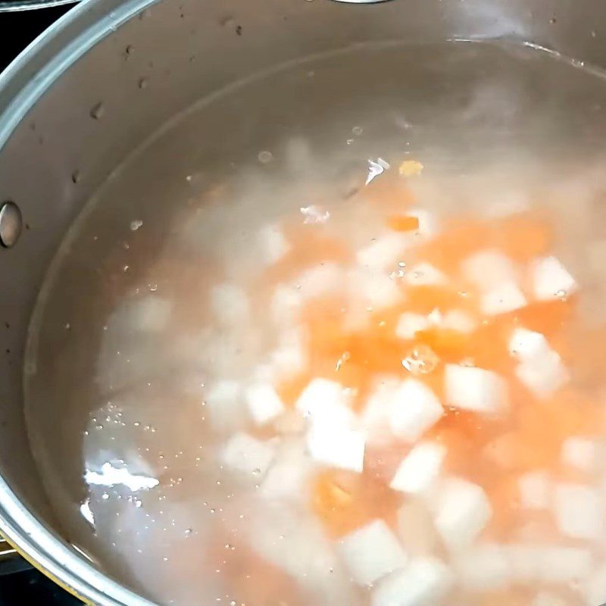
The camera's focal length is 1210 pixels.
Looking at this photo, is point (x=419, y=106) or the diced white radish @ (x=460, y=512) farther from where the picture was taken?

point (x=419, y=106)

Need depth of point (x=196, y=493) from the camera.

around 0.275 meters

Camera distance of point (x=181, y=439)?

around 0.283 meters

